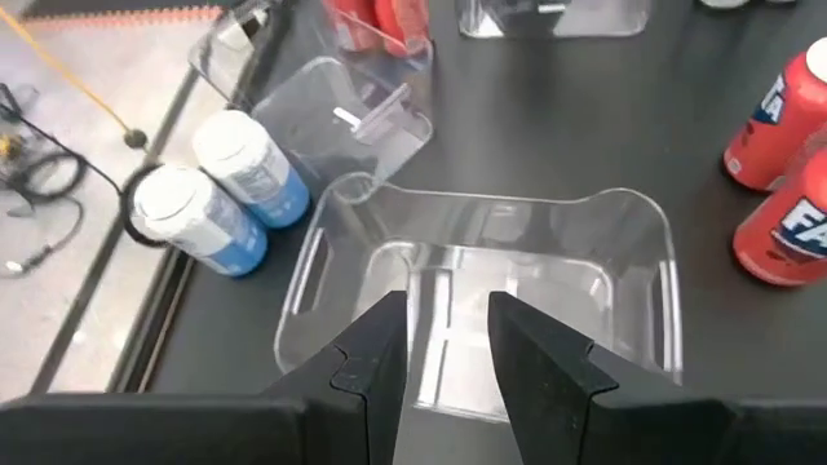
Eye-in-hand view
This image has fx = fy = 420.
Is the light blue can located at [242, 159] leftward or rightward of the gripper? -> Left
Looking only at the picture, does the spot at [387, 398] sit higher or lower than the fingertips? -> Lower
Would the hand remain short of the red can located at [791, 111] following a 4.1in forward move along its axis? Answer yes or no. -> Yes
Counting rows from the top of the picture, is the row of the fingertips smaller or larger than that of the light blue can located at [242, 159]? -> Larger
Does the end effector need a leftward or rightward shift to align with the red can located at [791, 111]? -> Right
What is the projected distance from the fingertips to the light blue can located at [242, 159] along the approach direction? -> 26.8cm
